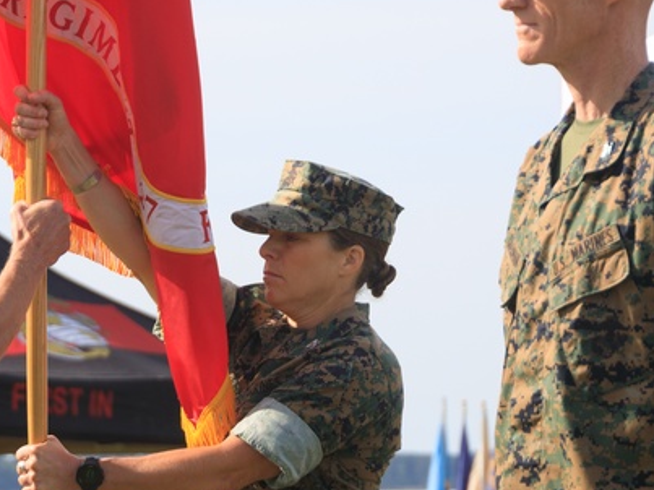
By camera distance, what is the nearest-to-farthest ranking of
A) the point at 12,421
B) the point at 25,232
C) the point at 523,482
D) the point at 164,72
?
the point at 523,482 < the point at 25,232 < the point at 164,72 < the point at 12,421

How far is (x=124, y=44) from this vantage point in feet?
32.5

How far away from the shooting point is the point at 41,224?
8.39 metres

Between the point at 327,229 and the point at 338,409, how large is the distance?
1.95 feet

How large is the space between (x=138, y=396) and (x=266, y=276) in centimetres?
1196

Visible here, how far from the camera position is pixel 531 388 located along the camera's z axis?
6.96 m

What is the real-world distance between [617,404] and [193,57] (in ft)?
11.4

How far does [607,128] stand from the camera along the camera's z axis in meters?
6.93

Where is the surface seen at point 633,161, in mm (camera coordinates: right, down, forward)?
(565, -154, 6787)

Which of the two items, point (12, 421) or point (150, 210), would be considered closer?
point (150, 210)

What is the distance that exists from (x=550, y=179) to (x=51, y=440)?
6.64 ft

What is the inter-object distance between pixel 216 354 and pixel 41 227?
1067 millimetres

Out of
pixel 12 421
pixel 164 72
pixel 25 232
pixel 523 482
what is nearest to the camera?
pixel 523 482

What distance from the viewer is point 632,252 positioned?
21.9 ft

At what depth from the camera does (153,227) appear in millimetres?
9661

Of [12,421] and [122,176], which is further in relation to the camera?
[12,421]

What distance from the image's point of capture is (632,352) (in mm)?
6685

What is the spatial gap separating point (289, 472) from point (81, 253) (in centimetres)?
186

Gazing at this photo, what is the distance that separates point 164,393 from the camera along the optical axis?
21.3m

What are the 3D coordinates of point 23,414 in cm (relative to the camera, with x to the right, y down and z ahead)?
(-170, 95, 2045)

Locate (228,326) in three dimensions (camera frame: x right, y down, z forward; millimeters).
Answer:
(-263, 217, 9722)

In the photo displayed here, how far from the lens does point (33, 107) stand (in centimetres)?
912

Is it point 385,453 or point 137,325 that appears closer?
point 385,453
